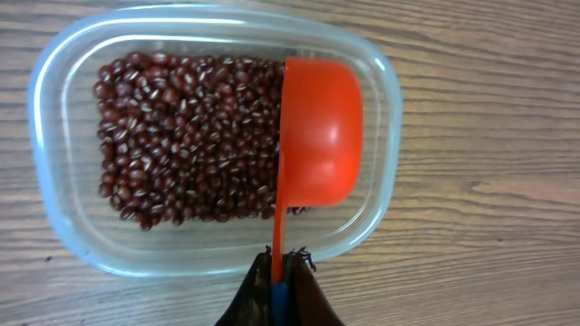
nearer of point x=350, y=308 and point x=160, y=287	point x=160, y=287
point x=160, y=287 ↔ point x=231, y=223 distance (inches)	2.7
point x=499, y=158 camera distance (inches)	10.6
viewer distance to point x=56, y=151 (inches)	4.5
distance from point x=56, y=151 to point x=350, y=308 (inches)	9.9
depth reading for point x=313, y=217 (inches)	9.2
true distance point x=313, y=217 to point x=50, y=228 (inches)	7.0
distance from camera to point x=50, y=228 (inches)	7.3
